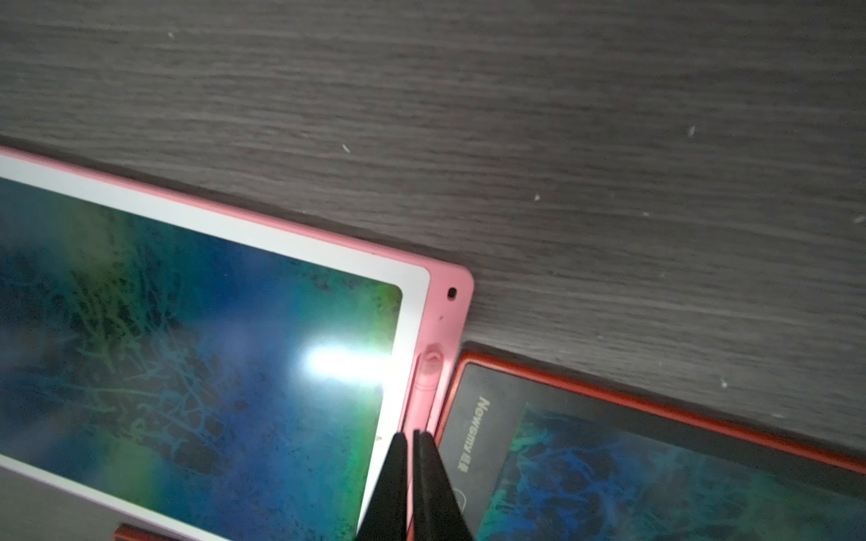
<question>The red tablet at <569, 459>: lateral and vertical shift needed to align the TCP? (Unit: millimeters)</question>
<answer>right: 58 millimetres and down: 29 millimetres</answer>
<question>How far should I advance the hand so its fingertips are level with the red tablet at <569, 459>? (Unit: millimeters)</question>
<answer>15 millimetres</answer>
